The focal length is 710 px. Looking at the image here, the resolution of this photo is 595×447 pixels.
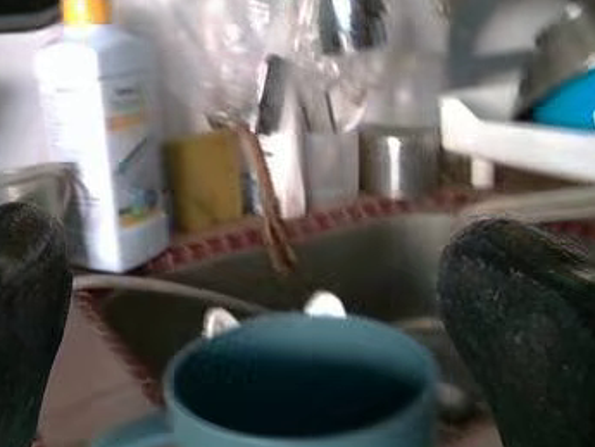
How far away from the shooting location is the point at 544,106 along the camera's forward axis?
2.499ft

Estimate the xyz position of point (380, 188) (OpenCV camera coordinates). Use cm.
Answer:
(8.5, -3.8, 75.0)

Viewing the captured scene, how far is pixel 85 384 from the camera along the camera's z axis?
401mm

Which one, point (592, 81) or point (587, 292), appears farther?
point (592, 81)

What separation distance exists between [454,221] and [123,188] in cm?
32.9

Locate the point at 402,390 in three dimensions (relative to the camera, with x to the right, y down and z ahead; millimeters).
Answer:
(34, 54, 236)

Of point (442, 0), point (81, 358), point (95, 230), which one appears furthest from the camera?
point (442, 0)

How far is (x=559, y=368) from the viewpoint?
0.079 meters

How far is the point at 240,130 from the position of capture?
0.641 m

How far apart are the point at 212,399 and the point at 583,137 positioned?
47.7 centimetres

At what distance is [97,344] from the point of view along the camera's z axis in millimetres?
448

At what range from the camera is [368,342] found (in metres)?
0.250

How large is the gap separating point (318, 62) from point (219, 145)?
0.127 metres

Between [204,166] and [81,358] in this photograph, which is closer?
[81,358]

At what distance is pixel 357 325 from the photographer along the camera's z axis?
25.3cm

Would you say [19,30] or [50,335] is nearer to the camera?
[50,335]

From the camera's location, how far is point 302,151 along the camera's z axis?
68.3cm

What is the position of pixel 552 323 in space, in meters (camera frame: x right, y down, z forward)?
(0.027, 0.011, 0.080)

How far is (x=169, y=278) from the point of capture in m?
0.603

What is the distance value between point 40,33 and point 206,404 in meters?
0.451

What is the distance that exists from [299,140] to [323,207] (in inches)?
3.13

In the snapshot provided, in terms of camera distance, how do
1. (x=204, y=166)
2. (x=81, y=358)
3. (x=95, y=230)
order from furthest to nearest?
1. (x=204, y=166)
2. (x=95, y=230)
3. (x=81, y=358)

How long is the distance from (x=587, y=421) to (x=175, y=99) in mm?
619
